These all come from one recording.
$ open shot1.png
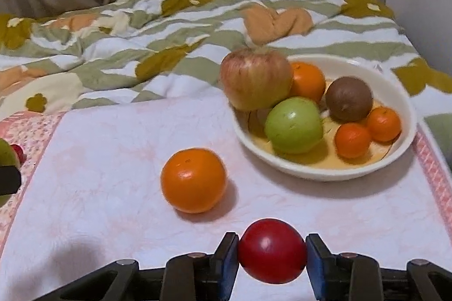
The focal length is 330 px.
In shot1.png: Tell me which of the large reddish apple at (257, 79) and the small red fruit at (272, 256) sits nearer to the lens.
the small red fruit
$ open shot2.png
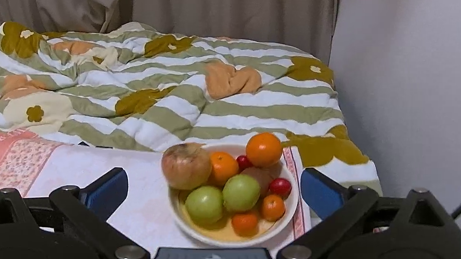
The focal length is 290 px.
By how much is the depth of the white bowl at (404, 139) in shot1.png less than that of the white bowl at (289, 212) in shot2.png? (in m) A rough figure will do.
0.07 m
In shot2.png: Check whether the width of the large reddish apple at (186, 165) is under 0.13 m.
yes
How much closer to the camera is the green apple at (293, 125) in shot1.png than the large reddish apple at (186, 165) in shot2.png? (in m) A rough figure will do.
0.08 m
